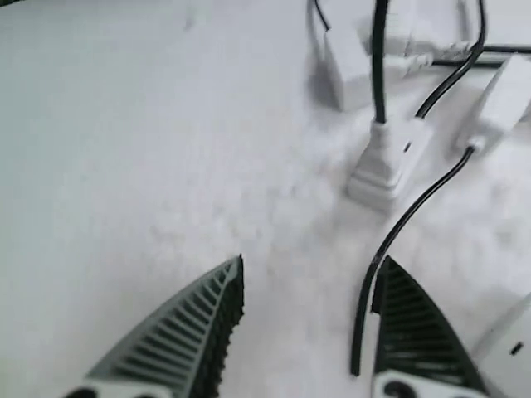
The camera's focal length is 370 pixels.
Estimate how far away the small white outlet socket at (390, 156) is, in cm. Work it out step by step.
True span ~ 5.3 cm
Edges: (369, 206), (406, 120)
Span in the image = sqrt((406 - 369)**2 + (206 - 120)**2) = 94 px
Depth = focal length * true span / span in the image = 370 * 5.3 / 94 = 20.9 cm
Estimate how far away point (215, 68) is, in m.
0.305
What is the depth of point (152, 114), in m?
0.301
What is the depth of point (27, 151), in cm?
32.2
